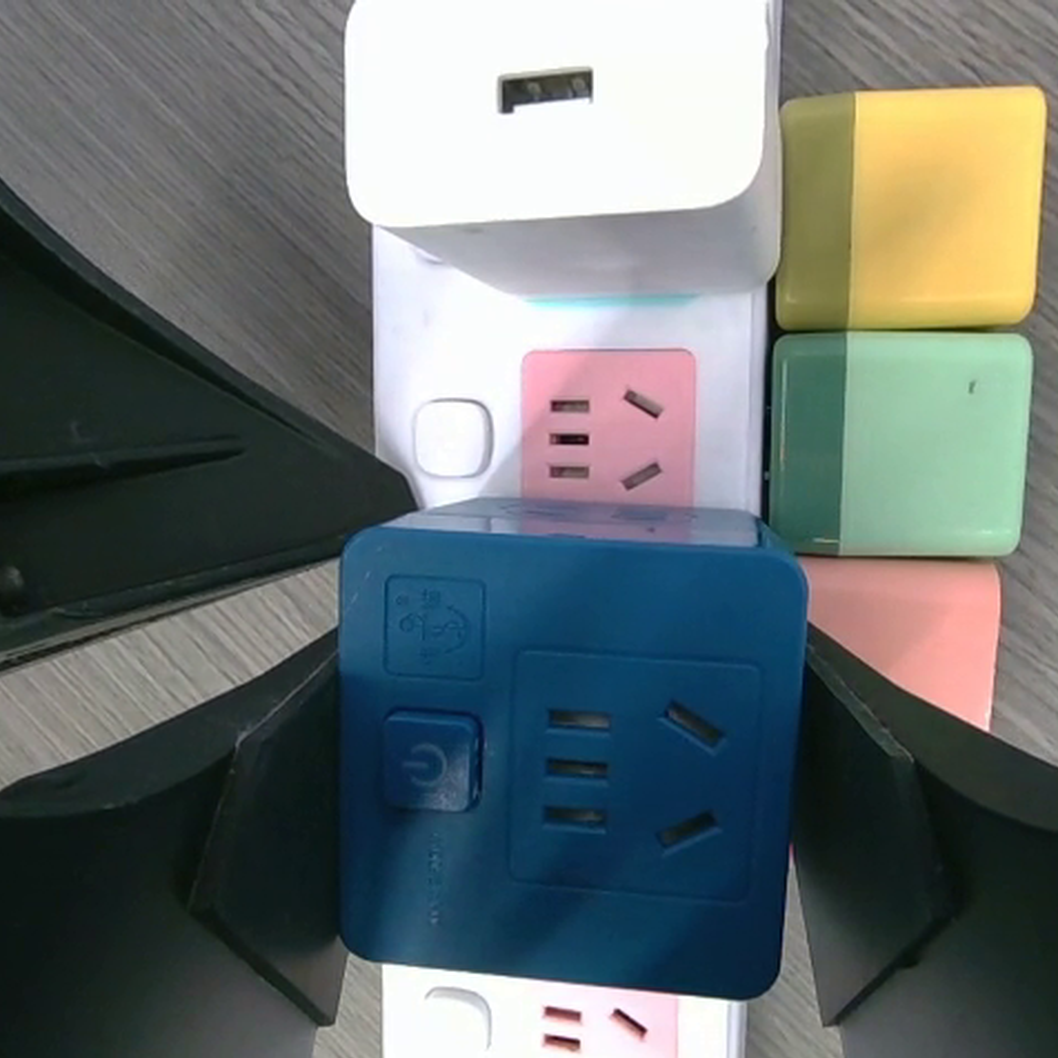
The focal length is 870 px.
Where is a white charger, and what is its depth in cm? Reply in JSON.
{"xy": [556, 145], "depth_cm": 10.6}
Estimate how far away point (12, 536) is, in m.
0.122
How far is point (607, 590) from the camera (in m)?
0.106
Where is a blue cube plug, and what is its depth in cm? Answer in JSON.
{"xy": [572, 676], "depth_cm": 10.8}
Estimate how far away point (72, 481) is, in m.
0.129
